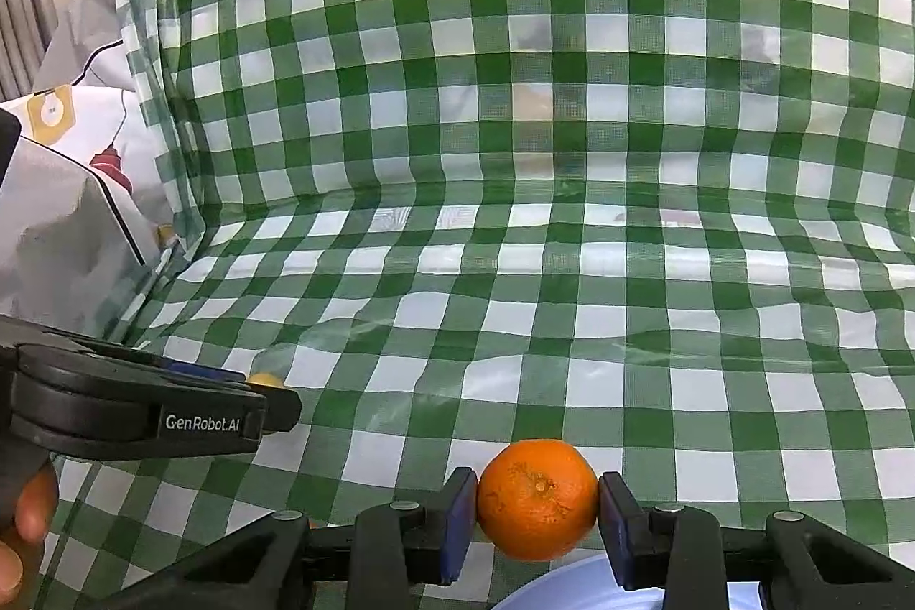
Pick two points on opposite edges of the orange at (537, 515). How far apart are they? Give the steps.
Real size ≈ 3.2 cm
Edges: (537, 440), (537, 560)
Apparent size = 560 - 440 = 120 px
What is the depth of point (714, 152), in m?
0.40
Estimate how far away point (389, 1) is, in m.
0.34
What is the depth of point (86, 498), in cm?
25.2
